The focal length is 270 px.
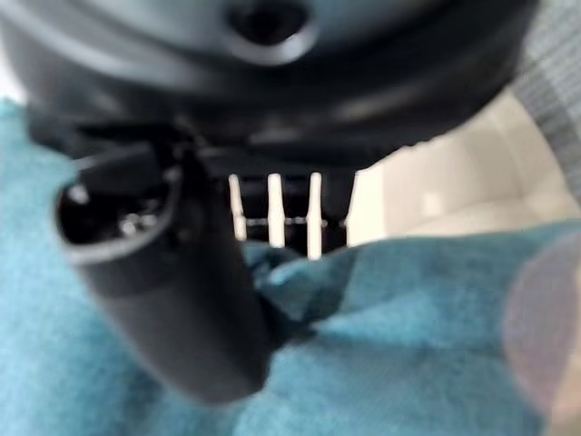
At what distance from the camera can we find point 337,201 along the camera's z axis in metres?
0.11

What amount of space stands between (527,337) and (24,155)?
22.5cm

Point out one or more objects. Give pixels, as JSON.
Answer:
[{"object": "cushion", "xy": [408, 364]}]

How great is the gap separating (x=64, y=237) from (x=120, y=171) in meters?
0.02

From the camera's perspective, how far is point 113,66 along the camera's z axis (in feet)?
0.15

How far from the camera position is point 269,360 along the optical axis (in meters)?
0.09

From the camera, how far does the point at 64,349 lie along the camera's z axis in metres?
0.10

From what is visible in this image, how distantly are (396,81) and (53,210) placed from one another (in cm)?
7.3

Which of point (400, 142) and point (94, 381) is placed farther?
point (94, 381)

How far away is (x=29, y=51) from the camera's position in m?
0.05

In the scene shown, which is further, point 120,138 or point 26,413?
point 26,413

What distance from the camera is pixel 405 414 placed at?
0.318 ft

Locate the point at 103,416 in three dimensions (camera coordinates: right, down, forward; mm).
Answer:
(-63, 64, 92)

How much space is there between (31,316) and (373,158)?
0.422 feet

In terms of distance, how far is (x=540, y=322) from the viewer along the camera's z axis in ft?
0.33

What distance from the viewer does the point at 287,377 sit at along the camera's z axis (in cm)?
10.3

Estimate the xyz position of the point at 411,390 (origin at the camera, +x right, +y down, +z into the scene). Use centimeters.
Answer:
(4.4, 5.9, 9.9)

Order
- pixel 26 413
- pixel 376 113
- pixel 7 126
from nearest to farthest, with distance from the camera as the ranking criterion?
pixel 376 113
pixel 26 413
pixel 7 126
